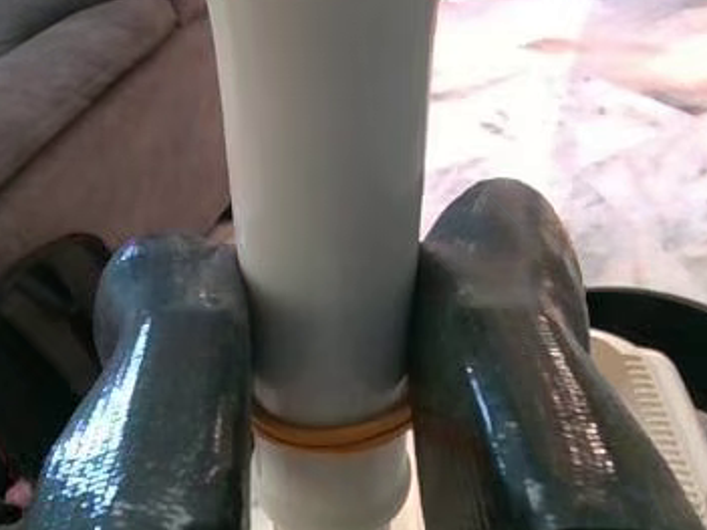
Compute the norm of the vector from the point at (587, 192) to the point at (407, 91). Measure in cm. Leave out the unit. 149.6
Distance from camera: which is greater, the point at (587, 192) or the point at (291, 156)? point at (587, 192)
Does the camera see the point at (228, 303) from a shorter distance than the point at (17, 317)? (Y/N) Y
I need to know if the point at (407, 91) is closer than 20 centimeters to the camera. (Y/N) Y
